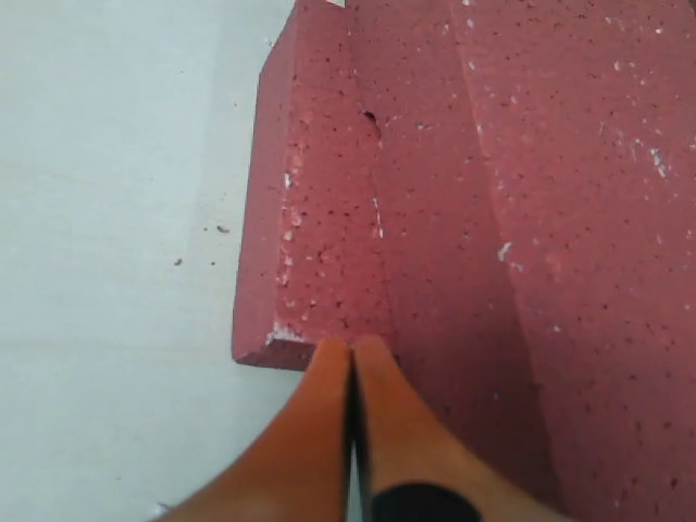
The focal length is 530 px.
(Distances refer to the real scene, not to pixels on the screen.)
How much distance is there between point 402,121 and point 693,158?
0.08 metres

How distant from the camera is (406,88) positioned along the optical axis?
0.15 meters

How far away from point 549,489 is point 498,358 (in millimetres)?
24

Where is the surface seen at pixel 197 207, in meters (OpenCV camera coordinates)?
(-0.053, -0.010, 0.190)

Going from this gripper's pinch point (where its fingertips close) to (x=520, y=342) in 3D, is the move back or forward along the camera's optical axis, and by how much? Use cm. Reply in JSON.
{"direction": "back", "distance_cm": 1.8}

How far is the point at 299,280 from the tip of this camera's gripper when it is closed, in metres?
0.04

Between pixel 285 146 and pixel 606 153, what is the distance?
0.09 m

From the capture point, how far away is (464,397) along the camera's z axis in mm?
115

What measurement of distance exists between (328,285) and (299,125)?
50 millimetres

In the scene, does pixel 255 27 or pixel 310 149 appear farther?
pixel 255 27

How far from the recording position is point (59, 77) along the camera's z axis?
0.601ft

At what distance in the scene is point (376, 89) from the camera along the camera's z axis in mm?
167

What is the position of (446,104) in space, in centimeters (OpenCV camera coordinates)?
(2.4, -3.2, 13.0)

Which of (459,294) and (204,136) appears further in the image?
(204,136)

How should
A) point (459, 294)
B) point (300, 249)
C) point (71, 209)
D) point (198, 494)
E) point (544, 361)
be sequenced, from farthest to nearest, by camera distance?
point (71, 209) → point (300, 249) → point (459, 294) → point (544, 361) → point (198, 494)

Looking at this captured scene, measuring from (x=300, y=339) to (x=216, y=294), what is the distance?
0.182 ft

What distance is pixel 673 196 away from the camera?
0.14m

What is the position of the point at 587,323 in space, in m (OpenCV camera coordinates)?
(0.049, 0.018, 0.109)

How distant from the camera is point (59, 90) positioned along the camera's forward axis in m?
0.18

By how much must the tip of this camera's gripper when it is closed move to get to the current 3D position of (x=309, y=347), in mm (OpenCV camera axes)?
(-12, -2, 24)

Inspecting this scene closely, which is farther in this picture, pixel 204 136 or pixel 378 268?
pixel 204 136

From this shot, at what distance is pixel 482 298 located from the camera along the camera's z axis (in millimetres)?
113

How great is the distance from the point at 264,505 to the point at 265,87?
0.17m

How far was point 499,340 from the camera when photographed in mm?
107

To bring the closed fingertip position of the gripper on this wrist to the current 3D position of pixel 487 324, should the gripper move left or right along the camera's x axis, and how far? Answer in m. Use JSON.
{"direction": "right", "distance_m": 0.027}

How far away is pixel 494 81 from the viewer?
127 millimetres

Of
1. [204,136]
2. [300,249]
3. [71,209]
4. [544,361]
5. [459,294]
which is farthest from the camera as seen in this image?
[204,136]
